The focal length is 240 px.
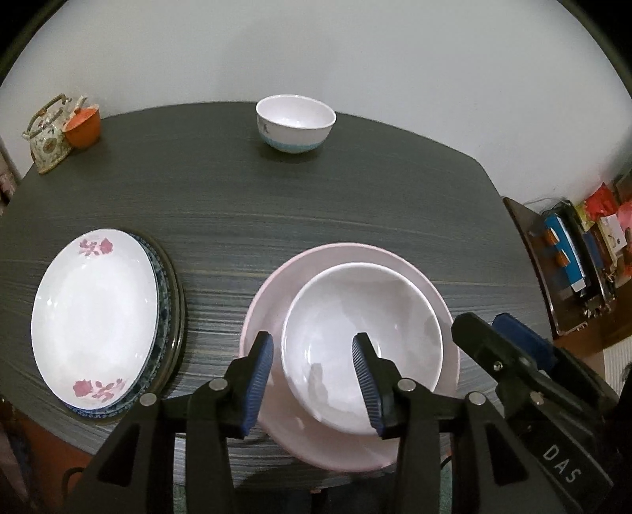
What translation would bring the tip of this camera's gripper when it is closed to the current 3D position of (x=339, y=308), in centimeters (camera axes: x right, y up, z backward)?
(1.8, 1.0, -3.2)

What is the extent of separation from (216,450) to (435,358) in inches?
5.34

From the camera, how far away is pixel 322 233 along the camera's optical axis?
0.837ft

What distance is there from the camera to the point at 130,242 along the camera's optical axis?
0.17 metres

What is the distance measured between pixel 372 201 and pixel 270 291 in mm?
213

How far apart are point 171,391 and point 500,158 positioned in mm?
802

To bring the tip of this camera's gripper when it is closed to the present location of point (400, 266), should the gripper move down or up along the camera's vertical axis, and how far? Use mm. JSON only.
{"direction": "up", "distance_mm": 38}

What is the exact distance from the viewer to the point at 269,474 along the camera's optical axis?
14.6 centimetres

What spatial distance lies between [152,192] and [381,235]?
0.923 ft

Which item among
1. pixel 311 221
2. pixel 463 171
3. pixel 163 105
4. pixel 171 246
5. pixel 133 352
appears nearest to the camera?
pixel 133 352

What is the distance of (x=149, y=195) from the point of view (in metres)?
0.23

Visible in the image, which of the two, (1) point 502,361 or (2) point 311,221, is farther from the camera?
(2) point 311,221

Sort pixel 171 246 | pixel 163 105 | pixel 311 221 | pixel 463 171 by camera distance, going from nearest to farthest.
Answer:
pixel 171 246 → pixel 311 221 → pixel 163 105 → pixel 463 171

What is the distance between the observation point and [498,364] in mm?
71

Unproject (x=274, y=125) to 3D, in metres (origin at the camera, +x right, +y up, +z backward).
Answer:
(-0.045, 0.172, -0.247)

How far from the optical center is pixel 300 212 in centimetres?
26.2

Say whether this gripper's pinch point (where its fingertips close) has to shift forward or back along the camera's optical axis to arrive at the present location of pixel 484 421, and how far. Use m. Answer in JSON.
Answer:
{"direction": "back", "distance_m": 0.080}

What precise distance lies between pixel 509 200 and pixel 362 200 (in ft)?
2.10

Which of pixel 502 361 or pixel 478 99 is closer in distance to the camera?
pixel 502 361

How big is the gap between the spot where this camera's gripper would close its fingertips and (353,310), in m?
0.04

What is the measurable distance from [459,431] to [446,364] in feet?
0.28

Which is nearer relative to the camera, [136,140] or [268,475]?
[268,475]

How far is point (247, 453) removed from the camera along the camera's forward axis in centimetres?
15.1

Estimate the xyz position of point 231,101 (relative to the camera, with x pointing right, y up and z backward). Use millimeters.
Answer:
(-153, 321, -358)

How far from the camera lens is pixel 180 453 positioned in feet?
0.45

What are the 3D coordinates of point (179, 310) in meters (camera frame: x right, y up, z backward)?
(-0.104, -0.030, -0.167)

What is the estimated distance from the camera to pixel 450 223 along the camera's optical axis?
31.4 centimetres
